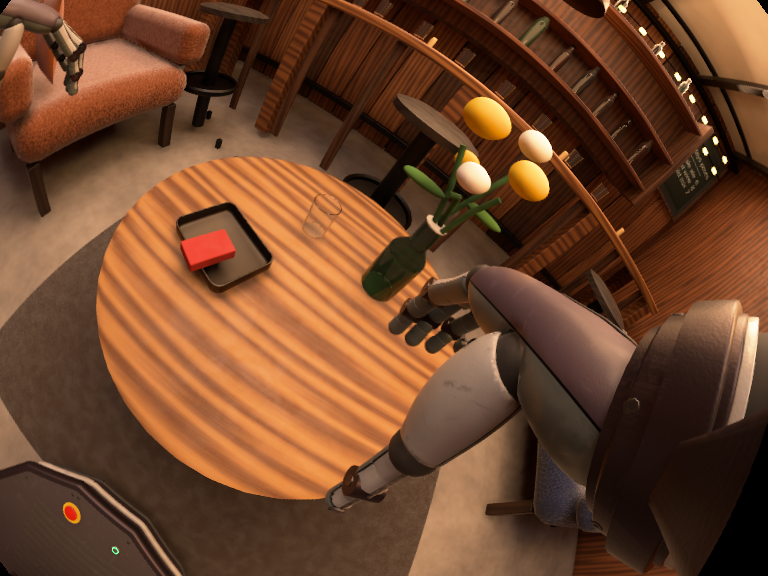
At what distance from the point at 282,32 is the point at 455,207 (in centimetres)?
299.8

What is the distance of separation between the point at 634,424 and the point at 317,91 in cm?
292.9

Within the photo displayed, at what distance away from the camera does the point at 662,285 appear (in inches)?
69.36

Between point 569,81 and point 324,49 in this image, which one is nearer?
point 569,81

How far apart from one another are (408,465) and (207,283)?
1.504 feet

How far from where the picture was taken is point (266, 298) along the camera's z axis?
1.606 ft

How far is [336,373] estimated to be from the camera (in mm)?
488

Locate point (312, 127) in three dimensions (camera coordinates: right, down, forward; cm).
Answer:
(-58.5, -131.3, 202.0)

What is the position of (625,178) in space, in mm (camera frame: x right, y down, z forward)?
(1947, -883, 1583)

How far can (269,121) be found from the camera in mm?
1479

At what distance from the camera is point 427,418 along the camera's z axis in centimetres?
8.5

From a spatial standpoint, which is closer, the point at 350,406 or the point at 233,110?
the point at 350,406

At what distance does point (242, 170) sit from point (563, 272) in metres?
3.038

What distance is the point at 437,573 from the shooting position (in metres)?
0.706

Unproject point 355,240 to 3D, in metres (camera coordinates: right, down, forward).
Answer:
(-0.073, -0.121, 0.716)

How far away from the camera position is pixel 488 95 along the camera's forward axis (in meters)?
1.066

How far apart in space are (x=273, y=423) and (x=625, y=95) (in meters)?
2.446

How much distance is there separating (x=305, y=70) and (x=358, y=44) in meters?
1.119

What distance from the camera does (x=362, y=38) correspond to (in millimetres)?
1808

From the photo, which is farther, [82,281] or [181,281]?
[82,281]

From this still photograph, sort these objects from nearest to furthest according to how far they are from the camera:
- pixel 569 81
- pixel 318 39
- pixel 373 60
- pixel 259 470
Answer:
pixel 259 470 → pixel 318 39 → pixel 569 81 → pixel 373 60

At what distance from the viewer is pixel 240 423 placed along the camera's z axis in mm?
349

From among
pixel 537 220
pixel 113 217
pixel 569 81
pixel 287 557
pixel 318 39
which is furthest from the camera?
pixel 537 220
